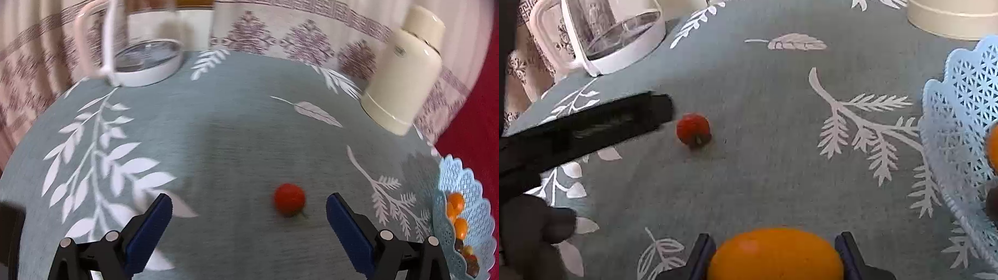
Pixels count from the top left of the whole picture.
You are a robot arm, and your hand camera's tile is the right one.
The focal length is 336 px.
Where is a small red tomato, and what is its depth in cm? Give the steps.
Position in the image: (693, 131)
Opposite edges: (687, 114), (699, 148)
Span in the image = sqrt((699 - 687)^2 + (148 - 114)^2) = 36 px
Real span ≈ 2.9 cm
Depth = focal length * real span / span in the image = 336 * 2.9 / 36 = 27.1 cm
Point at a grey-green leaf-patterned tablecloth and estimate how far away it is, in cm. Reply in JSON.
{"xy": [779, 134], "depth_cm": 24.7}
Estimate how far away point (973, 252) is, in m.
0.143
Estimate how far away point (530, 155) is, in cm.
11.2
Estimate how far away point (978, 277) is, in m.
0.132
